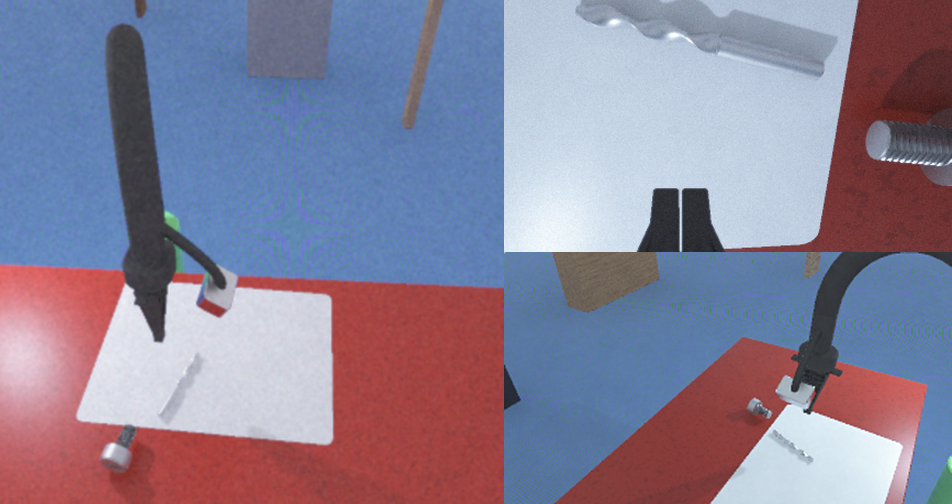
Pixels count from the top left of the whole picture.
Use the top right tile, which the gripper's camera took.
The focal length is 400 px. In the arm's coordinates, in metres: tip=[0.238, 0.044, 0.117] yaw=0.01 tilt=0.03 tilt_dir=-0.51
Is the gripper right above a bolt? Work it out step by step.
Bolt: at (948, 147)
Spot straight below the gripper: (675, 89)
Gap right in the picture ≈ 0.128 m
Gap up in the picture ≈ -0.019 m
Picture right, in the arm's axes = (cos(yaw), sin(yaw)) = (cos(0.01), sin(0.01)) = (1.000, 0.010)
Picture up, in the arm's axes = (-sin(yaw), cos(yaw)) = (-0.010, 1.000)
Move = gap right × picture right + gap up × picture up = 0.128 × (1.000, 0.010) + (-0.019) × (-0.010, 1.000) = (0.128, -0.018) m
Target = tip + move = (0.238, 0.044) + (0.128, -0.018) = (0.366, 0.026) m
Length of the move = √(0.128² + (-0.018)²) = 0.129 m
Lined up (within 0.02 m)? 0.129 ≥ 0.02, so no
